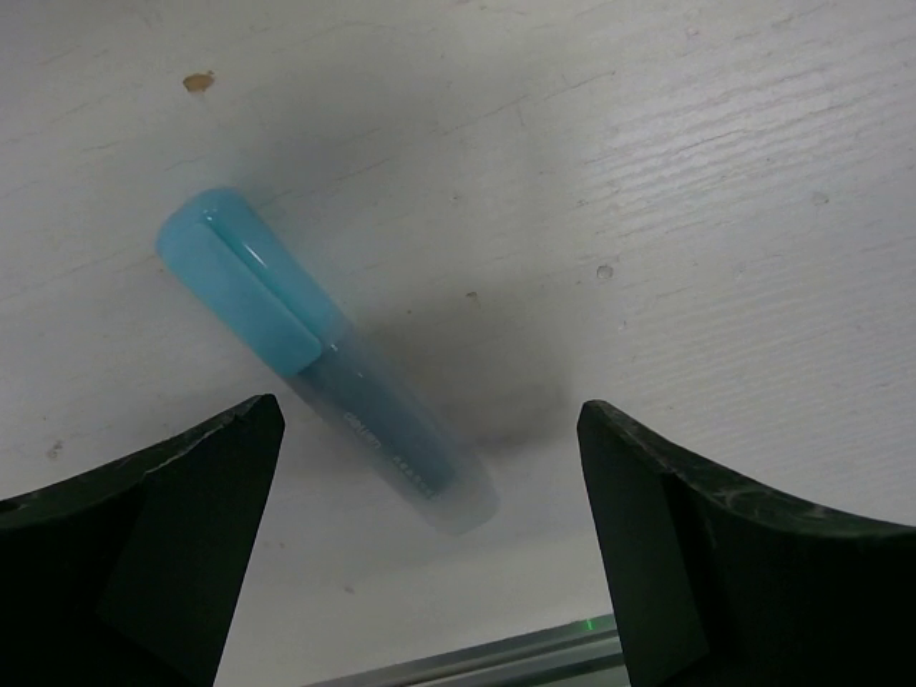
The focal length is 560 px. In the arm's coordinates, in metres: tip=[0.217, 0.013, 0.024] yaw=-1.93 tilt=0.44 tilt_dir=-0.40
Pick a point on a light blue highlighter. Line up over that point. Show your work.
Light blue highlighter: at (308, 351)
Where the gripper would land: (427, 390)
Offset right in the image ≈ -0.029 m
Offset up in the image ≈ 0.020 m
Image right, in the arm's axes = (cos(yaw), sin(yaw)) = (cos(-1.93), sin(-1.93)) = (-0.352, -0.936)
Image up, in the arm's axes = (-sin(yaw), cos(yaw)) = (0.936, -0.352)
Move = offset right × image right + offset up × image up = -0.029 × (-0.352, -0.936) + 0.020 × (0.936, -0.352) = (0.029, 0.020) m
Goal = tip + move = (0.217, 0.013) + (0.029, 0.020) = (0.246, 0.033) m
Distance to move = √(0.029² + 0.020²) = 0.035 m
Lined up to begin with (within 0.02 m)? 0.035 ≥ 0.02, so no
